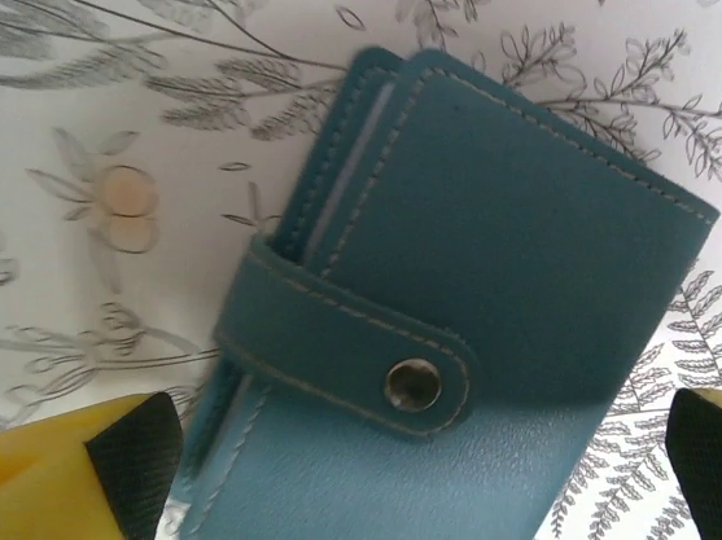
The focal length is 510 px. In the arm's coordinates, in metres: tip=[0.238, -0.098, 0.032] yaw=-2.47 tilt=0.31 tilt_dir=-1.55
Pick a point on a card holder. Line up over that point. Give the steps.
Card holder: at (450, 306)
Spot straight below the gripper: (422, 414)
Offset right in the picture ≈ 0.005 m
Offset up in the picture ≈ 0.021 m
Picture right, in the arm's axes = (cos(yaw), sin(yaw)) = (cos(-2.47), sin(-2.47)) = (-0.783, -0.622)
Picture up, in the arm's axes = (-sin(yaw), cos(yaw)) = (0.622, -0.783)
Move = offset right · picture right + offset up · picture up = 0.005 · (-0.783, -0.622) + 0.021 · (0.622, -0.783) = (0.009, -0.020) m
Goal = tip + move = (0.238, -0.098) + (0.009, -0.020) = (0.247, -0.118) m
Length of the move = √(0.009² + (-0.020)²) = 0.022 m
Lined up before the move (within 0.02 m)? 0.022 ≥ 0.02, so no
